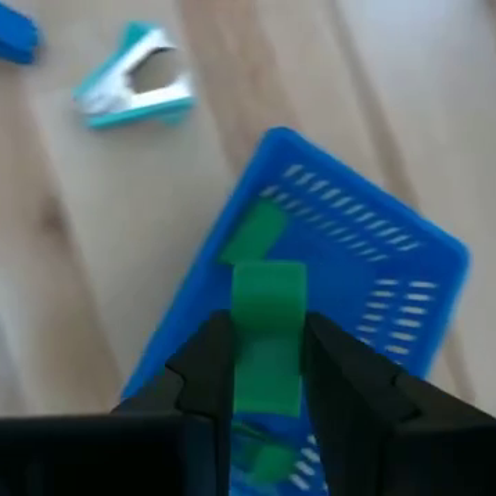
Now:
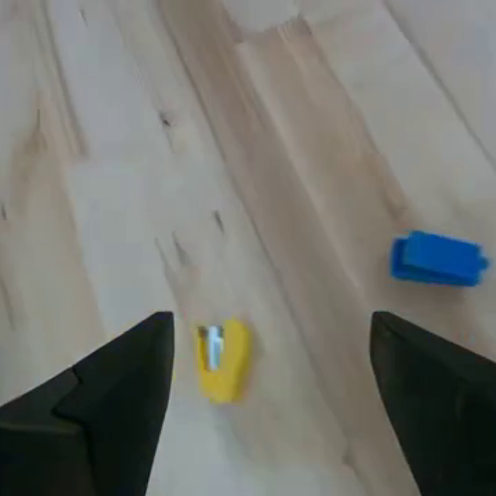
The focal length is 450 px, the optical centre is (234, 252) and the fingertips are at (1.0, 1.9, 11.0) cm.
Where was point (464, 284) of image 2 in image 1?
[20, 62]
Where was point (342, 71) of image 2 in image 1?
out of view
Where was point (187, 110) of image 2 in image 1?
out of view
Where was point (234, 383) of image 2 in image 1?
out of view
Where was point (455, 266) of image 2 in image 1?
[7, 35]
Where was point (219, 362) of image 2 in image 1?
out of view
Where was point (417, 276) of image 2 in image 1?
out of view
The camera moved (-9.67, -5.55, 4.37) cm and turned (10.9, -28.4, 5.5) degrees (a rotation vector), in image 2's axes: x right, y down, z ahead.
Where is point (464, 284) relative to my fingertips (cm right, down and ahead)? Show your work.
Match in image 1: (20, 62)
Lens distortion: small
Corrected for the turn = (20, 62) rotated by (-10.9, 28.4, -5.5) degrees = (251, 179)
Disparity in x = 251 - 464 = -213 px
Pixels from centre = 251 - 234 = 17 px
Depth = (focal length * move right - pixels from centre * move ahead) / disparity = (450 * (-9.67) - 17 * 4.37) / (-213) = (-4351.5 - 74.29) / (-213) = -4425.79 / (-213) = 20.8 cm
Right of the camera = (x - centre x) * depth / focal length = (464 - 234) * 20.8 / 450 = 10.6 cm
Down from the camera = (y - centre y) * depth / focal length = (284 - 252) * 20.8 / 450 = 1.5 cm
From the fingertips = (right, down, depth) - fingertips = (10.6, 1.5, 20.8) - (1.0, 1.9, 11.0) = (9.6, -0.4, 9.8) cm
Is that point where the fingertips would close? no
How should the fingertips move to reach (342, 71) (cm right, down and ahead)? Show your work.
Match in image 1: out of view, so can't triangulate
Depth: about 25.5 cm
Right of the camera = (x - centre x) * depth / focal length = (342 - 234) * 25.5 / 450 = 6.1 cm
Down from the camera = (y - centre y) * depth / focal length = (71 - 252) * 25.5 / 450 = -10.3 cm
From the fingertips = (right, down, depth) - fingertips = (6.1, -10.3, 25.5) - (1.0, 1.9, 11.0) = (5.1, -12.2, 14.5) cm
Is that point where the fingertips would close? no
